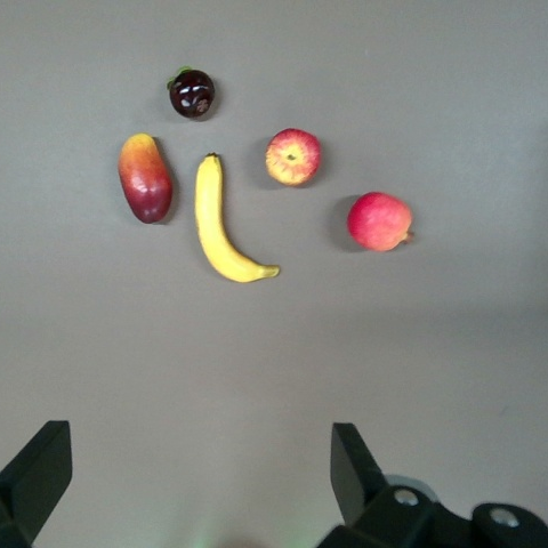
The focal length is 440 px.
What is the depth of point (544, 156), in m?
0.58
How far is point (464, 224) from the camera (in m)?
0.60
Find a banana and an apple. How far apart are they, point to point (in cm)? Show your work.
Banana: at (226, 259), depth ≈ 61.7 cm
Apple: at (295, 148), depth ≈ 55.2 cm
Difference in the image plane ≈ 16.1 cm
Depth difference = 61.7 - 55.2 = 6.5 cm
Distance = √(difference in the image plane² + depth difference²) = √(16.1² + 6.5²) = 17.4 cm
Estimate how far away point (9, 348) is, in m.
0.72
